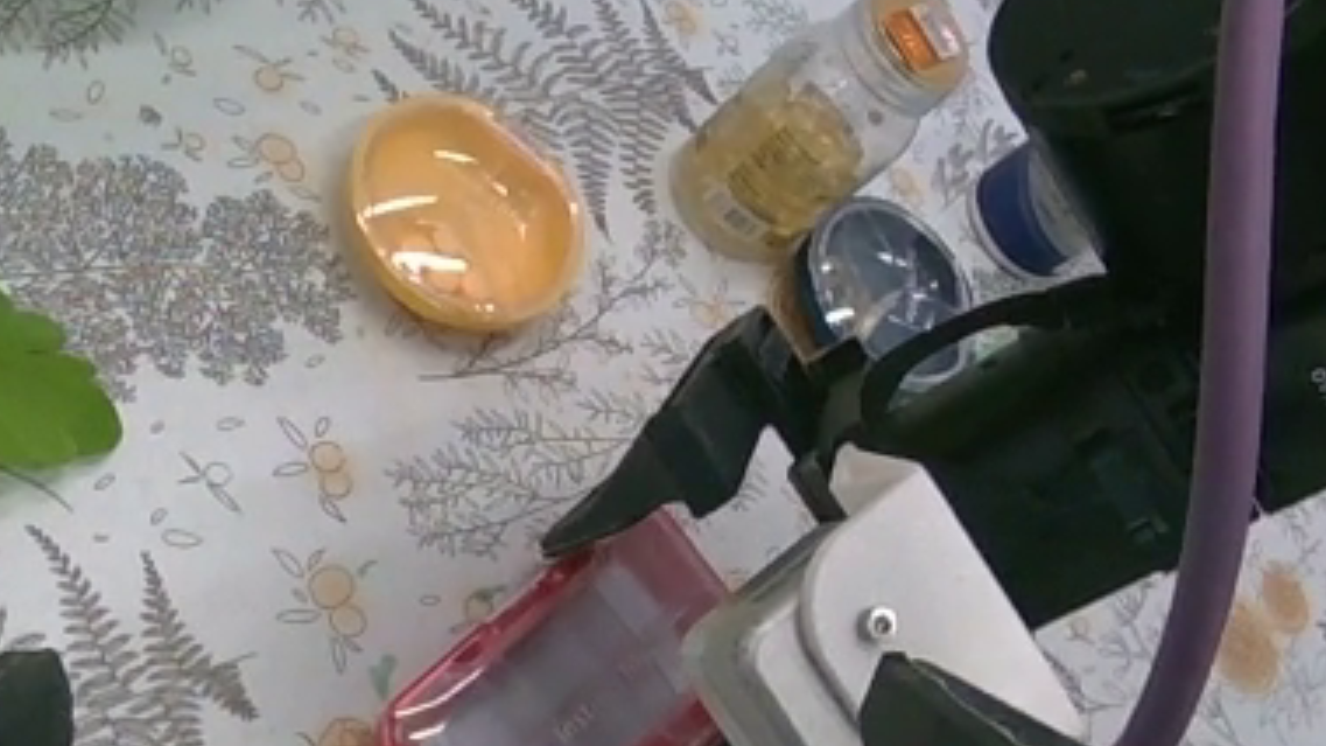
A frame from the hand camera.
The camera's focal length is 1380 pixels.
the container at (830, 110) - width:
5cm
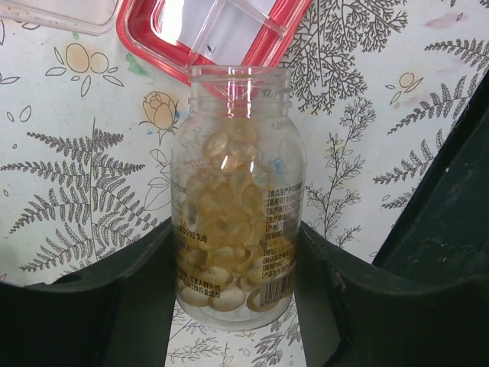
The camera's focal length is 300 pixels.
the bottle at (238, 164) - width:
5cm
